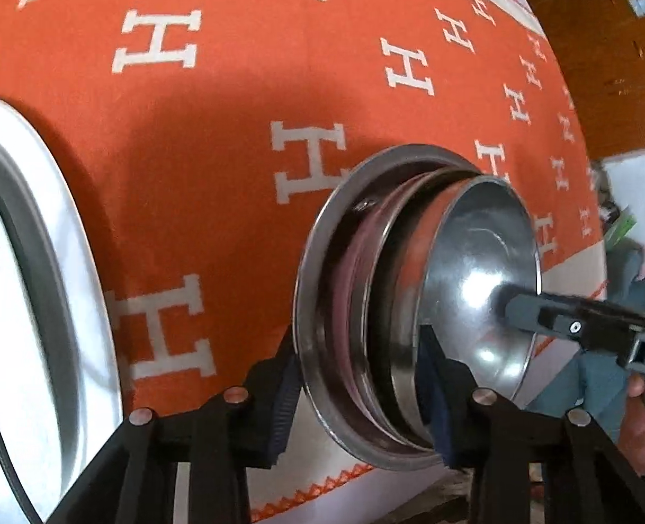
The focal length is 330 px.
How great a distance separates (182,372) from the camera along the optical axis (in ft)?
0.42

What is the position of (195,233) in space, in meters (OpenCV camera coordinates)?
(-0.056, -0.012, 0.137)

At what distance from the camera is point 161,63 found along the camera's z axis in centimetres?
12.8

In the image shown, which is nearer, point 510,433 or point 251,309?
point 510,433

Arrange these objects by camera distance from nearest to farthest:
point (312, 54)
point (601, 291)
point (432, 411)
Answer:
point (432, 411)
point (312, 54)
point (601, 291)

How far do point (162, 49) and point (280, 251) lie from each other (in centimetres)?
12.5

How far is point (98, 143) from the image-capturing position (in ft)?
0.38

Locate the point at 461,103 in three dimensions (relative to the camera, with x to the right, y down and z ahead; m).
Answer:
(0.114, -0.133, 0.231)

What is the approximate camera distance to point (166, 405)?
12.4cm

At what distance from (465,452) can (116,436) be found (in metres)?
0.09

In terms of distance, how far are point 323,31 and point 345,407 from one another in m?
0.21

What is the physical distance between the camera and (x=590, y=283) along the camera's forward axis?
356mm

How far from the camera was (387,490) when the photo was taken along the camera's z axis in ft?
0.57

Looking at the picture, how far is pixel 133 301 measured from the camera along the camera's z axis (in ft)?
0.40

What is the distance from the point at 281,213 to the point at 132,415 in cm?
11.2

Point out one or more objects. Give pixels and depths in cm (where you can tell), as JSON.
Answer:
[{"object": "large white-rimmed plate", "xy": [55, 232]}, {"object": "orange tablecloth", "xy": [230, 105], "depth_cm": 14.6}, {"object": "shiny bowl", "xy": [484, 285], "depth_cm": 15.2}]

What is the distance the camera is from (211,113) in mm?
141

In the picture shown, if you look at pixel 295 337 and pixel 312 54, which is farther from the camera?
pixel 312 54
